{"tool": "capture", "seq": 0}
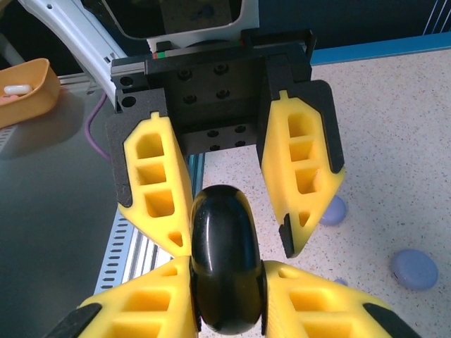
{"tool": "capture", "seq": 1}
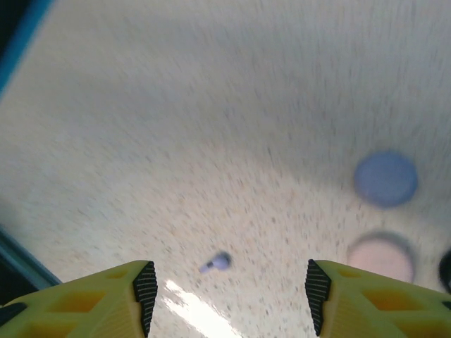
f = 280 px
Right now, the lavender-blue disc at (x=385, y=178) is 0.20 m from the gripper tips.
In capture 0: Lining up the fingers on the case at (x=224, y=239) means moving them 0.00 m left and 0.02 m up.
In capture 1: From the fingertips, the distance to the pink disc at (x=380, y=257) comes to 0.18 m.
